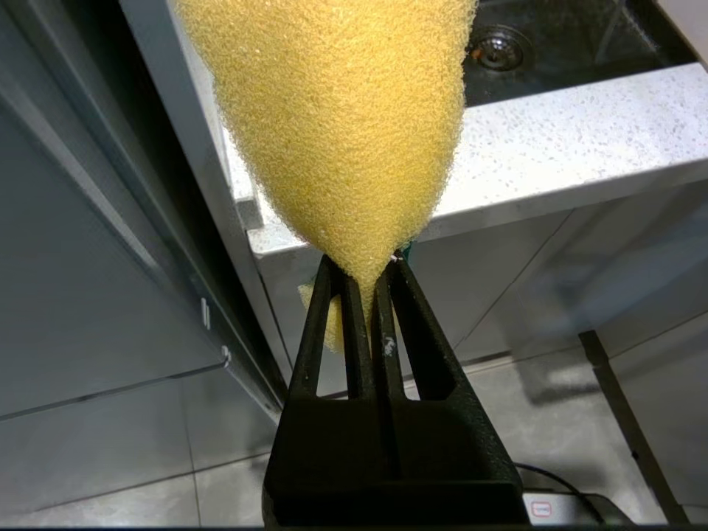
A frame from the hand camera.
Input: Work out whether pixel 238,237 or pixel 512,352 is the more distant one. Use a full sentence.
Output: For pixel 238,237 versus pixel 512,352, the deeper object is pixel 512,352.
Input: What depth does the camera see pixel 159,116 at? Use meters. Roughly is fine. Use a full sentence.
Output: The depth of pixel 159,116 is 0.27 metres.
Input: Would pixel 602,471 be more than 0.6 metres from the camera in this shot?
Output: yes
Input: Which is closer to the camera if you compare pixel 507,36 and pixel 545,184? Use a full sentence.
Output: Of pixel 507,36 and pixel 545,184, nearest the camera position is pixel 545,184.
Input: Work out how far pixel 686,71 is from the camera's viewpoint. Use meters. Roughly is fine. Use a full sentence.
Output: The estimated depth of pixel 686,71 from the camera is 0.46 metres.
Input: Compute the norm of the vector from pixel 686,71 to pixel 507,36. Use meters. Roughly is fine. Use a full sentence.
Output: The real-world distance between pixel 686,71 and pixel 507,36 is approximately 0.38 metres.
